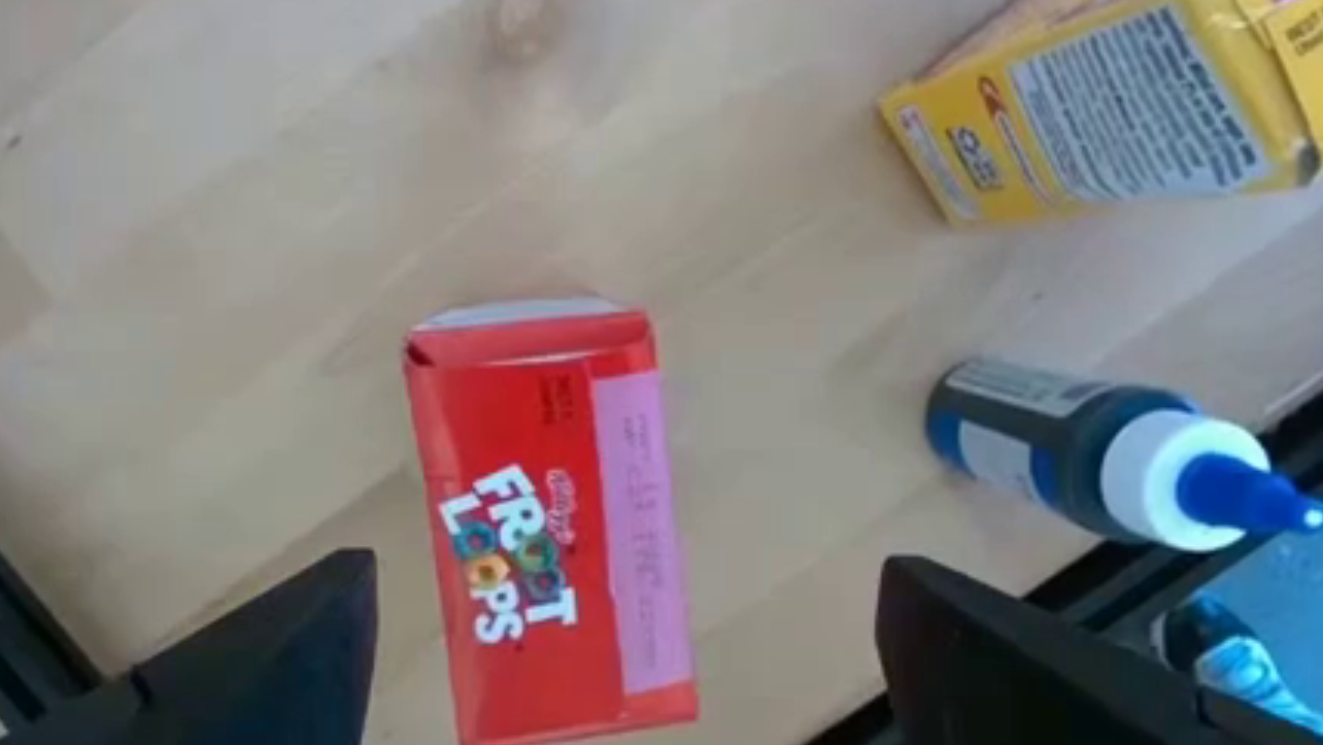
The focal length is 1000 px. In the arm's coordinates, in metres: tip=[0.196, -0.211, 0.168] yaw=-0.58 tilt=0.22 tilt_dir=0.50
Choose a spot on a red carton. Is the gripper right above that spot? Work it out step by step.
Red carton: at (533, 375)
Where the gripper would land: (560, 489)
Gap right in the picture ≈ -0.003 m
Gap up in the picture ≈ 0.018 m
Picture right, in the arm's axes = (cos(yaw), sin(yaw)) = (cos(-0.58), sin(-0.58)) = (0.836, -0.548)
Picture up, in the arm's axes = (-sin(yaw), cos(yaw)) = (0.548, 0.836)
Move = gap right * picture right + gap up * picture up = -0.003 * (0.836, -0.548) + 0.018 * (0.548, 0.836) = (0.007, 0.017) m
Target = tip + move = (0.196, -0.211) + (0.007, 0.017) = (0.203, -0.194) m
Distance to move = sqrt(0.007^2 + 0.017^2) = 0.018 m
Lined up (within 0.02 m)? 0.018 < 0.02, so yes
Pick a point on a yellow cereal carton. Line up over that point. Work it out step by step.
Yellow cereal carton: at (1247, 35)
Where the gripper would land: (560, 489)
Gap right in the picture ≈ 0.110 m
Gap up in the picture ≈ 0.071 m
Picture right, in the arm's axes = (cos(yaw), sin(yaw)) = (cos(-0.58), sin(-0.58)) = (0.836, -0.548)
Picture up, in the arm's axes = (-sin(yaw), cos(yaw)) = (0.548, 0.836)
Move = gap right * picture right + gap up * picture up = 0.110 * (0.836, -0.548) + 0.071 * (0.548, 0.836) = (0.131, -0.001) m
Target = tip + move = (0.196, -0.211) + (0.131, -0.001) = (0.327, -0.212) m
Distance to move = sqrt(0.131^2 + (-0.001)^2) = 0.131 m
Lined up already (within 0.02 m)? 0.131 >= 0.02, so no
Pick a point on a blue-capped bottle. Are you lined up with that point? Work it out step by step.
Blue-capped bottle: at (1111, 452)
Where the gripper would land: (560, 489)
Gap right in the picture ≈ 0.121 m
Gap up in the picture ≈ -0.003 m
Picture right, in the arm's axes = (cos(yaw), sin(yaw)) = (cos(-0.58), sin(-0.58)) = (0.836, -0.548)
Picture up, in the arm's axes = (-sin(yaw), cos(yaw)) = (0.548, 0.836)
Move = gap right * picture right + gap up * picture up = 0.121 * (0.836, -0.548) + (-0.003) * (0.548, 0.836) = (0.100, -0.069) m
Target = tip + move = (0.196, -0.211) + (0.100, -0.069) = (0.296, -0.280) m
Distance to move = sqrt(0.100^2 + (-0.069)^2) = 0.121 m
Lined up (within 0.02 m)? 0.121 >= 0.02, so no
